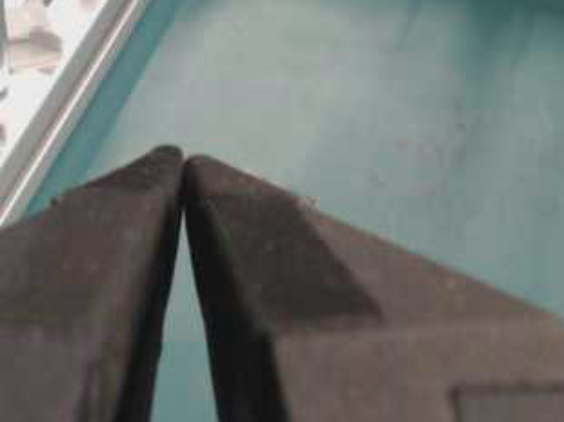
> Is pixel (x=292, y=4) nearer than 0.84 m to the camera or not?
Yes.
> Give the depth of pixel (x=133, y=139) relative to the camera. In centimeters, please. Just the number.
30
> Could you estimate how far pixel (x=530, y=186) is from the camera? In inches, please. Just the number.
12
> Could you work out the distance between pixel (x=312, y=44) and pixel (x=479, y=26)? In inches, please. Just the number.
2
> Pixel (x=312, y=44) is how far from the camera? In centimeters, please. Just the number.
33
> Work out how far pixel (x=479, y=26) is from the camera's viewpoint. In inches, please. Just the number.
14
